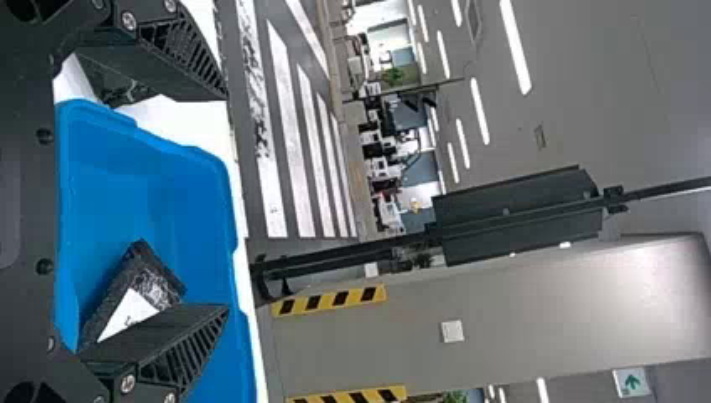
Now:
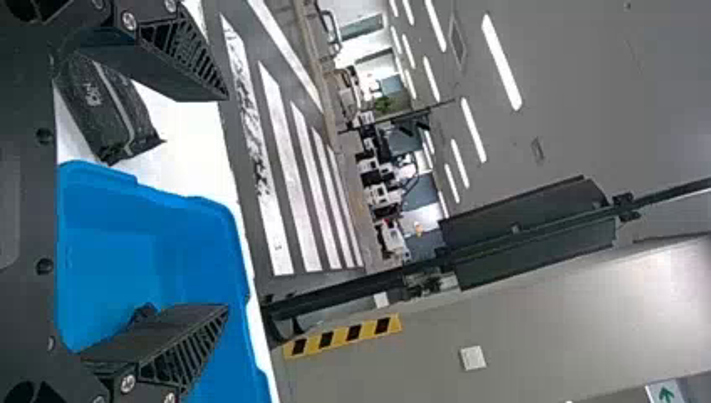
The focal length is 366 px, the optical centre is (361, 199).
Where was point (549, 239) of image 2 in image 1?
[537, 224]
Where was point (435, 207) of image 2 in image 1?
[434, 185]
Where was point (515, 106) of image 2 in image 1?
[524, 90]
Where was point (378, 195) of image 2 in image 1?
[378, 168]
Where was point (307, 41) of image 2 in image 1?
[319, 3]
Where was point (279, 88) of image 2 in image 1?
[286, 48]
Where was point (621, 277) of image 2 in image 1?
[603, 268]
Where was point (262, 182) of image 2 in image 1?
[262, 144]
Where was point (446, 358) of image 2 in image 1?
[427, 330]
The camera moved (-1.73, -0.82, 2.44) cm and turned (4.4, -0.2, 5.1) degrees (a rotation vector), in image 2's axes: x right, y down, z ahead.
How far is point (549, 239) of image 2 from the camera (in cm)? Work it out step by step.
In image 1: (537, 224)
Lens distortion: small
Corrected for the turn = (537, 224) rotated by (-4.4, 0.2, -5.1) degrees = (543, 236)
Parallax in x = 543 − 549 = -6 px, too small to triangulate
Depth by eye ≈ 157.0 cm
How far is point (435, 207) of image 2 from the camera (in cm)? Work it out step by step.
In image 1: (434, 185)
Lens distortion: small
Corrected for the turn = (434, 185) rotated by (-4.4, 0.2, -5.1) degrees = (435, 207)
Parallax in x = 435 − 435 = 0 px, too small to triangulate
Depth by eye ≈ 1138.6 cm
